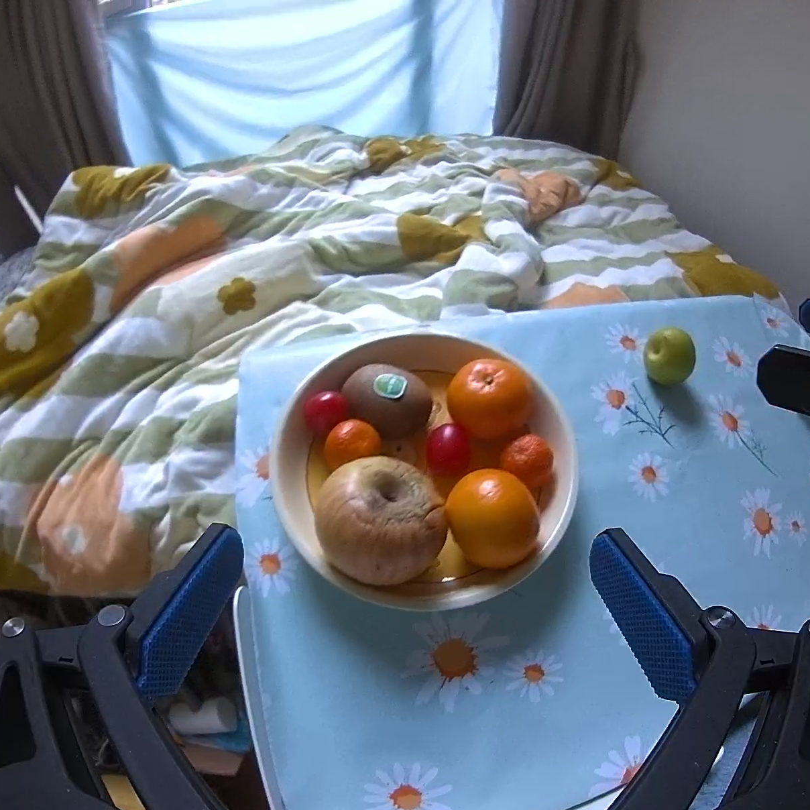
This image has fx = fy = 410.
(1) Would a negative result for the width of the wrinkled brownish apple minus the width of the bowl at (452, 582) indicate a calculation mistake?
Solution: no
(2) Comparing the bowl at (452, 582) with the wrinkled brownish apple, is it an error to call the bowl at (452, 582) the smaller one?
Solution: yes
